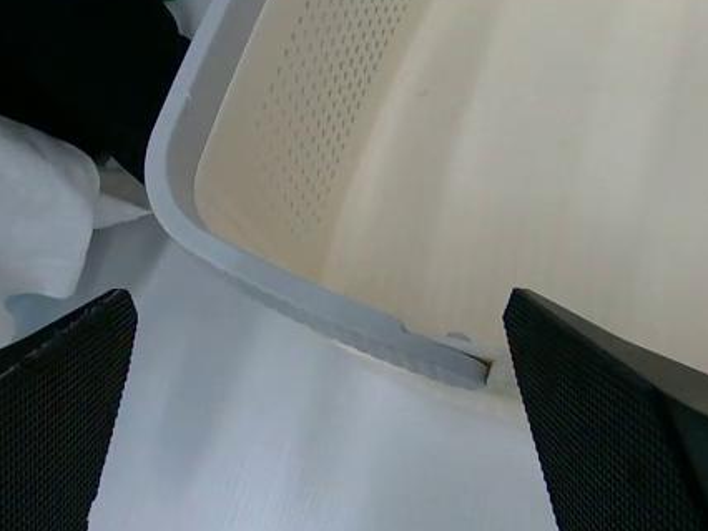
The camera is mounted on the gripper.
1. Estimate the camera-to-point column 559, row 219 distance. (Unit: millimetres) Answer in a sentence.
From the viewpoint of this photo, point column 559, row 219 is 392 millimetres away.
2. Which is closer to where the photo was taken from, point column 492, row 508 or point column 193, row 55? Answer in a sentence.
Looking at point column 492, row 508 and point column 193, row 55, the camera sits closer to point column 193, row 55.
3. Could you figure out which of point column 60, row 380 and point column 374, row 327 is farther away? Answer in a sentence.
Given point column 60, row 380 and point column 374, row 327, the farther one from the lens is point column 374, row 327.
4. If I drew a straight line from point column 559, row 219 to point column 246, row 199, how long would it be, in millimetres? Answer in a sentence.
Taking depth into account, point column 559, row 219 and point column 246, row 199 are 198 millimetres apart.
